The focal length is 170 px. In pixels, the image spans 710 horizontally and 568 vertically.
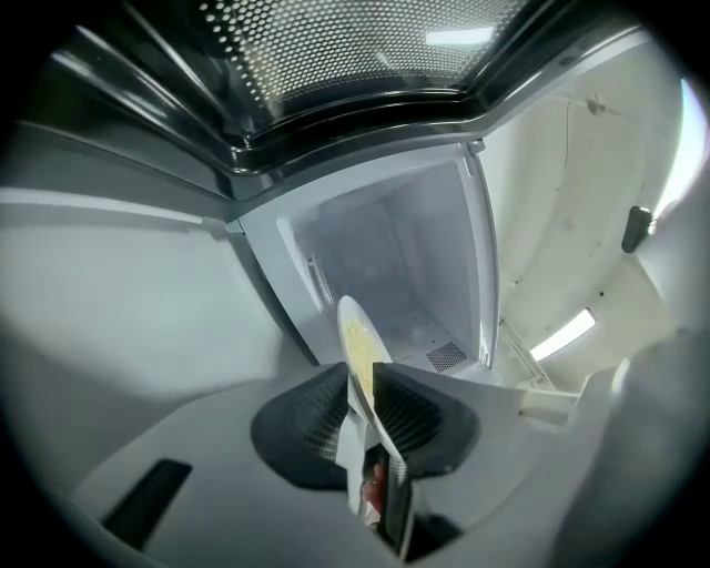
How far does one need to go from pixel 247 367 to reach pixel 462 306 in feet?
0.875

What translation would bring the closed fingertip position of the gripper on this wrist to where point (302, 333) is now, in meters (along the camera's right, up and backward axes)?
(-0.064, 0.003, -0.052)

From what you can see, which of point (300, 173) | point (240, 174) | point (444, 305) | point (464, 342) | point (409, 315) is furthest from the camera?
point (409, 315)

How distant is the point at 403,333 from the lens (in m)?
0.343

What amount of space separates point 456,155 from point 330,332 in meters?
0.216

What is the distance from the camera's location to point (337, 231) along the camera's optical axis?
1.235 feet

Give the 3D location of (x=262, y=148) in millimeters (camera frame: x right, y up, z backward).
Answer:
(-48, 69, -65)

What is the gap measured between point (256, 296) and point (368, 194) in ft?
0.930

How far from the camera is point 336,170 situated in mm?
108

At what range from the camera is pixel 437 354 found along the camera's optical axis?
26.6 cm

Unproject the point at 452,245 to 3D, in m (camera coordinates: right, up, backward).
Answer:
(0.122, 0.050, -0.198)

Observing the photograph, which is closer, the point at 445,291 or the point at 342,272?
the point at 445,291

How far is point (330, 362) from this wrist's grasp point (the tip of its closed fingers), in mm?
86

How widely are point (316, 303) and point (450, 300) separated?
0.718ft

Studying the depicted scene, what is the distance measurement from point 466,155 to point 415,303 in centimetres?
33.8

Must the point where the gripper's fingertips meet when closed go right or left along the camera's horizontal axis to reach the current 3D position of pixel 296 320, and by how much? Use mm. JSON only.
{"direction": "left", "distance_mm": 67}

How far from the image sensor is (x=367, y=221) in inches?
14.74

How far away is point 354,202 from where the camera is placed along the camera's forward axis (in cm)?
33.7

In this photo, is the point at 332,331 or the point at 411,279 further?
the point at 411,279

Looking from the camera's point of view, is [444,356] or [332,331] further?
[444,356]

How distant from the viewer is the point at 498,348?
109.40 inches

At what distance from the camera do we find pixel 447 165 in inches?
5.37

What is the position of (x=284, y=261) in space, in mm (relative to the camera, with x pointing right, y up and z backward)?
(-63, 20, -137)

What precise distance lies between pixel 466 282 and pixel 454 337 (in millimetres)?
135

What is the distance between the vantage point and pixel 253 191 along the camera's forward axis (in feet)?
0.285

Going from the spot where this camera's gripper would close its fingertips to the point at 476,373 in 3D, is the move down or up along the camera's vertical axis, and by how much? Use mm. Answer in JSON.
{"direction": "down", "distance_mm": 97}

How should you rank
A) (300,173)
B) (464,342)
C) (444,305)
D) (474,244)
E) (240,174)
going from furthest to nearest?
(444,305)
(464,342)
(474,244)
(300,173)
(240,174)
